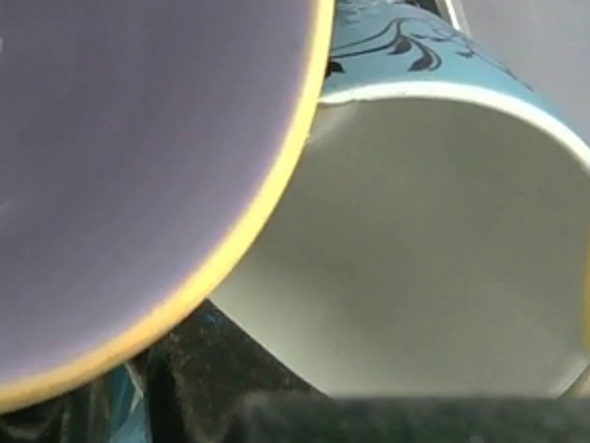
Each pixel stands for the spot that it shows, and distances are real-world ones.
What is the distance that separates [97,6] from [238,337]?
0.143ft

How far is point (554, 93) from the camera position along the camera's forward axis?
40.1cm

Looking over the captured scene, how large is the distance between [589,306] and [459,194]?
3.7 centimetres

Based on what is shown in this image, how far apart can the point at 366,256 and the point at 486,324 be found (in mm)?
32

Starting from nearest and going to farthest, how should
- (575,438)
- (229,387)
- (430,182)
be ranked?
(575,438) → (229,387) → (430,182)

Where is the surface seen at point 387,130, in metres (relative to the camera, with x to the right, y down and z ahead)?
(0.019, -0.019, 0.181)

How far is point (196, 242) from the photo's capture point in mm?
80

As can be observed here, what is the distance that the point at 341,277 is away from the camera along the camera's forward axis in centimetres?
19.2

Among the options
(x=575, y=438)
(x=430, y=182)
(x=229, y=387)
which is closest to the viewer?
(x=575, y=438)

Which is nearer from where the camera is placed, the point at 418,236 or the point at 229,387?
the point at 229,387

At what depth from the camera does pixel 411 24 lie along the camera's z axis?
140 millimetres

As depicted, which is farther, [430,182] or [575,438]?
[430,182]

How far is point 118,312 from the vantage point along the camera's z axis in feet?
0.250

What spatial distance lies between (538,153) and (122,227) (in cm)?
7.9

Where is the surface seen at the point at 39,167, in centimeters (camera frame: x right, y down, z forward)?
(-3.2, -0.7, 10.3)

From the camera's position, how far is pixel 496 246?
16.8 centimetres

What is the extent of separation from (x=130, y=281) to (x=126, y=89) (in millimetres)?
27

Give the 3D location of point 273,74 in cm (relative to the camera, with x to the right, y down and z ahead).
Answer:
(-0.2, -1.5, 8.3)

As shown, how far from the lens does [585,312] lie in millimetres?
144

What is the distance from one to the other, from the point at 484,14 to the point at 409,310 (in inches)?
9.75

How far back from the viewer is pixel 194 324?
0.323 feet

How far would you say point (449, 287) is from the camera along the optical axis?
176 mm
